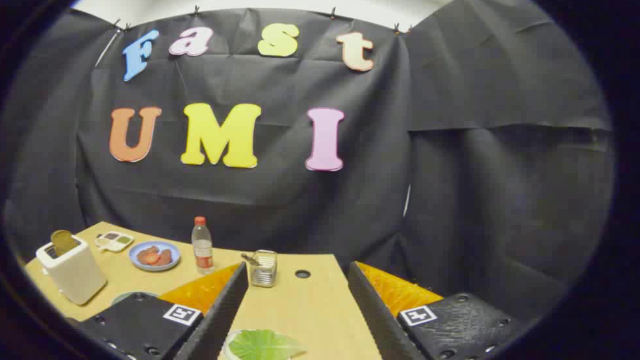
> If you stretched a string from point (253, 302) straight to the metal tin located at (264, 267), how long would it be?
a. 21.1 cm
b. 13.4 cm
b.
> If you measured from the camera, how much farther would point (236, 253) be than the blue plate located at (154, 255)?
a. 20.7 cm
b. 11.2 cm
a.
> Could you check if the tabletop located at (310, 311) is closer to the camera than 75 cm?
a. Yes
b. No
a.
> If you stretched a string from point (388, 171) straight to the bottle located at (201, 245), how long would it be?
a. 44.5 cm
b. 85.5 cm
b.
